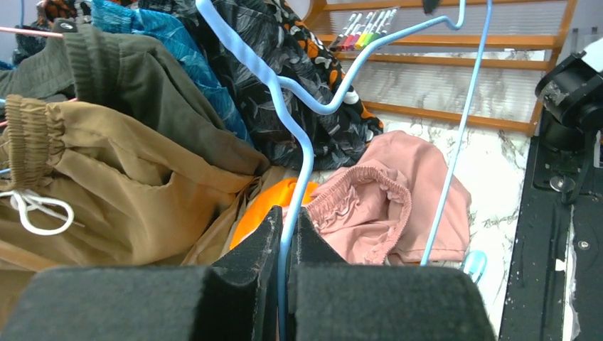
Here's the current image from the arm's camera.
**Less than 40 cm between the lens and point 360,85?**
no

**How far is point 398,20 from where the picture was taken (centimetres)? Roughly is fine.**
Roughly 60 cm from the viewpoint.

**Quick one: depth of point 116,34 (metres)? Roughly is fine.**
It's about 0.33 m away.

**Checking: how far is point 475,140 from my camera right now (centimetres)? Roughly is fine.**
I'd say 56 cm.

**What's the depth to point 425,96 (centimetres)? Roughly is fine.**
Around 67 cm.

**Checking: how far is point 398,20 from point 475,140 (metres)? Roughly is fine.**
My estimate is 0.28 m.

